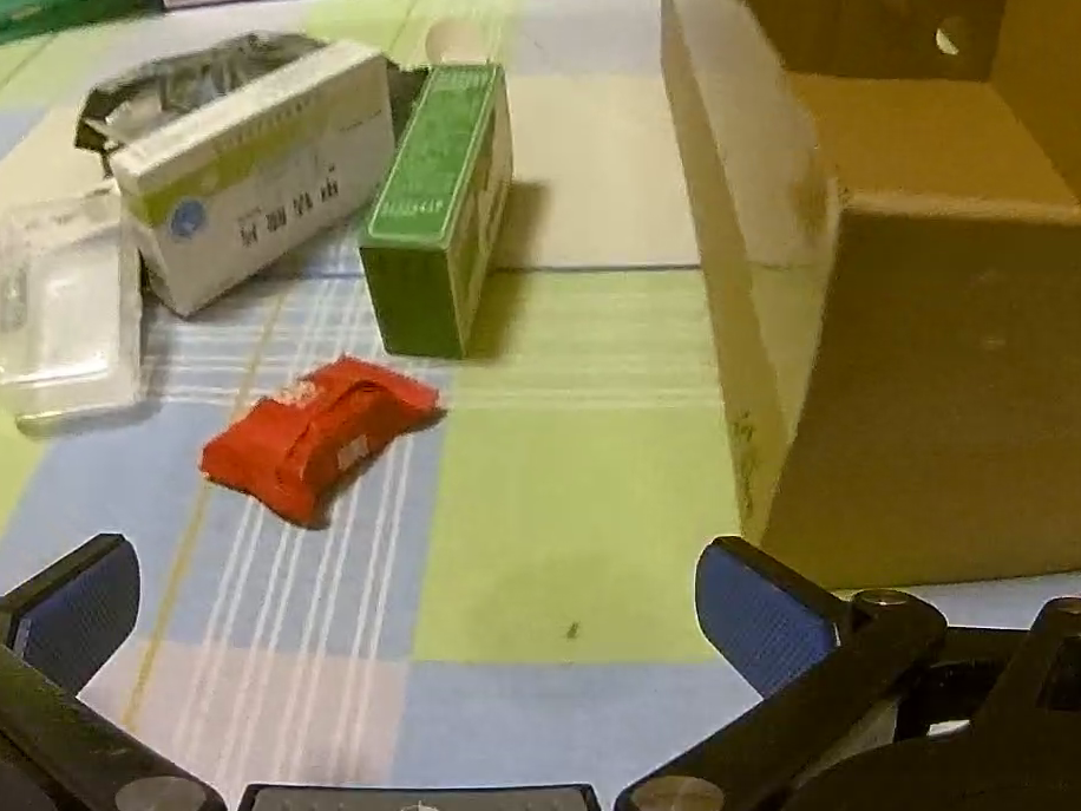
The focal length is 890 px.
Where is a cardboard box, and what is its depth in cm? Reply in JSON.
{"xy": [1033, 243], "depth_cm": 14.1}
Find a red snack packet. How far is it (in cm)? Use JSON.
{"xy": [305, 435], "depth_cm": 26.9}
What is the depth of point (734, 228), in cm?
25.7
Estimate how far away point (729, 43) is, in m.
0.240
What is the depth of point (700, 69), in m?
0.307
